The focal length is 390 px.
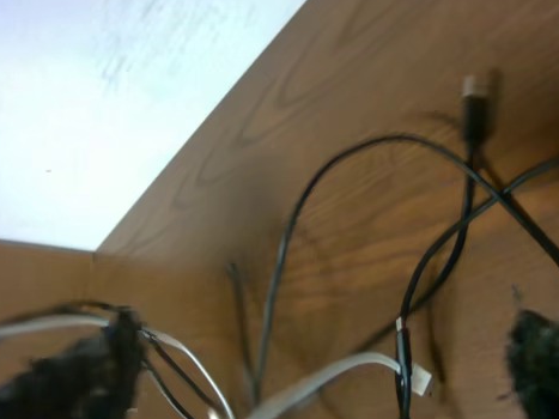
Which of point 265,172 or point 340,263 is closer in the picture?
point 340,263

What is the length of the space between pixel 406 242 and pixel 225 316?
254 millimetres

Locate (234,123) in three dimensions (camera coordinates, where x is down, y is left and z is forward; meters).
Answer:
(-0.117, 0.060, 0.537)

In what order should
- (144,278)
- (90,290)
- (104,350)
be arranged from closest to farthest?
1. (104,350)
2. (144,278)
3. (90,290)

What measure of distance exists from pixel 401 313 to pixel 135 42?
0.452 meters

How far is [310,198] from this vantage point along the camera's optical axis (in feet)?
1.203

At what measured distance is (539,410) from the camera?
0.078 m

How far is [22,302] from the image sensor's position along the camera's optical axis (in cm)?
92.6

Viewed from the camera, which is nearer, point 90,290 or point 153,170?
point 153,170

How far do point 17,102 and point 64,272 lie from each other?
539mm

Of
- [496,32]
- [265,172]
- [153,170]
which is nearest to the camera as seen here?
[496,32]

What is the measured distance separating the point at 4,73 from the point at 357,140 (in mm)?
485

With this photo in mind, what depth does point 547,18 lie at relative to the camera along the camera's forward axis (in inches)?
8.56

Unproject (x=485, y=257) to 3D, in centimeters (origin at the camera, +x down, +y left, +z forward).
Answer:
(2.9, -12.2, 21.9)

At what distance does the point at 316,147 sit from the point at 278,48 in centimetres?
18.2

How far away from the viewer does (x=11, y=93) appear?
0.569 metres

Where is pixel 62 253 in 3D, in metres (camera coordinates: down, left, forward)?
(0.108, 0.533, 1.014)

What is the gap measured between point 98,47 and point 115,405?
520 millimetres

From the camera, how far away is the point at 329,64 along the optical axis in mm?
390

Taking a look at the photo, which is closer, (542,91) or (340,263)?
(542,91)

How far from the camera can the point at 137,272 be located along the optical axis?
73.4cm

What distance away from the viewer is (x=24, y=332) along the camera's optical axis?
2.975ft

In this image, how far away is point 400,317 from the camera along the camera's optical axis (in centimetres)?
25.7
